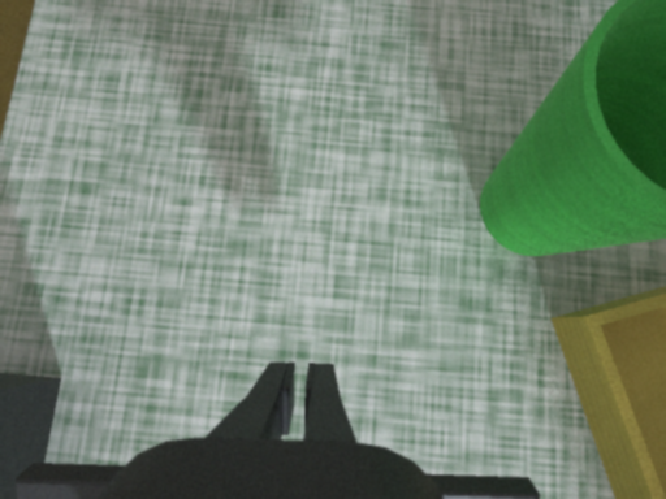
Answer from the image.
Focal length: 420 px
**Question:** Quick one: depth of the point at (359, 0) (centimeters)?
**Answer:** About 22.1 cm.

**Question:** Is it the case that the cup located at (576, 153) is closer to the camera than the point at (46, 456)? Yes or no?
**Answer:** Yes.

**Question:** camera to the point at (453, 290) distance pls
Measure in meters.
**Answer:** About 0.193 m.

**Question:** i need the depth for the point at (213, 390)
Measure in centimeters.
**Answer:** About 18.4 cm.

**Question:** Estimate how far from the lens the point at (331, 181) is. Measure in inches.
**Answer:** About 8.0 in.

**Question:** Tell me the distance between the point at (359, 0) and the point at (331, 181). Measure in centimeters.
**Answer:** About 10.0 cm.

